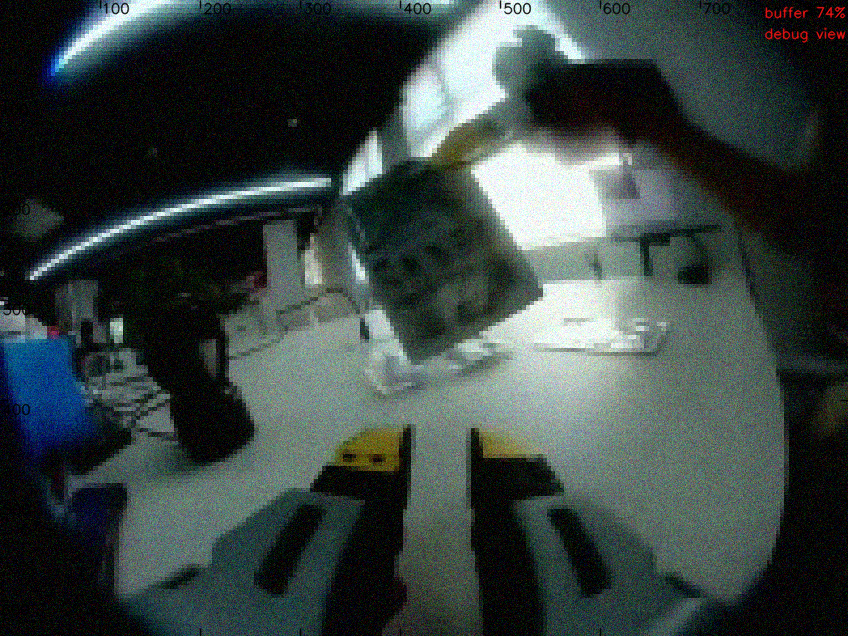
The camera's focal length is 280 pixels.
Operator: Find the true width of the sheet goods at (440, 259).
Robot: I'd estimate 121 mm.
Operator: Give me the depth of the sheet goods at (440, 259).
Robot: Looks like 219 mm.
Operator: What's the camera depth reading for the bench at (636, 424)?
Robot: Depth: 136 mm.
